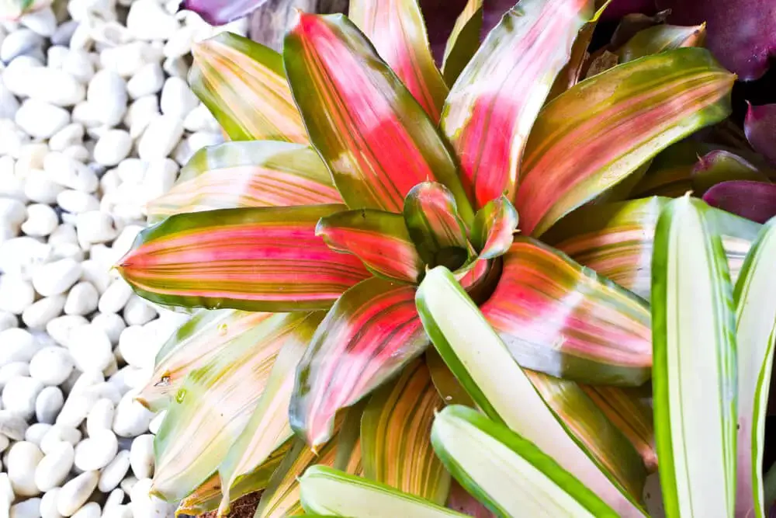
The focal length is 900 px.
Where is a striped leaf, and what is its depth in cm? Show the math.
Position in the image: (240, 261)
Edges: (122, 261), (359, 261)
Span in pixels = 359 - 122 = 237 px
Real span ≈ 12.5 cm
Depth = focal length · real span / span in pixels = 900 · 12.5 / 237 = 47.5 cm
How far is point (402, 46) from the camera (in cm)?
50.9
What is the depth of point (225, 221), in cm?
47.2
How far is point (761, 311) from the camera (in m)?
0.39
